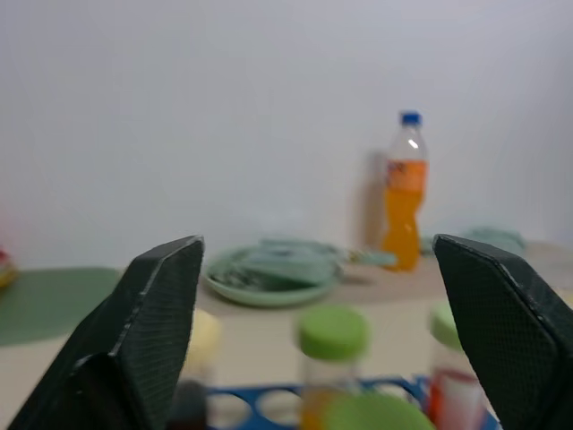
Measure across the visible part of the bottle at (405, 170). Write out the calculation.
Real span ≈ 25.2 cm
Endpoints: (397, 270), (411, 112)
Span in pixels = √((411 - 397)² + (270 - 112)²) = 159 px
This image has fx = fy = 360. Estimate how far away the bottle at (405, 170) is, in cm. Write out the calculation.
Depth = focal length × real span / span in pixels = 360 × 25.2 / 159 = 57.1 cm
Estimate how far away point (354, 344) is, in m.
0.16
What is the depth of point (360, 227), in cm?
64.1
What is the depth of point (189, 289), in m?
0.09
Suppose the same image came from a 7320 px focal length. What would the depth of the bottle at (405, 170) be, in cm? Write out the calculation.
Depth = focal length × real span / span in pixels = 7320 × 25.2 / 159 = 1160.2 cm
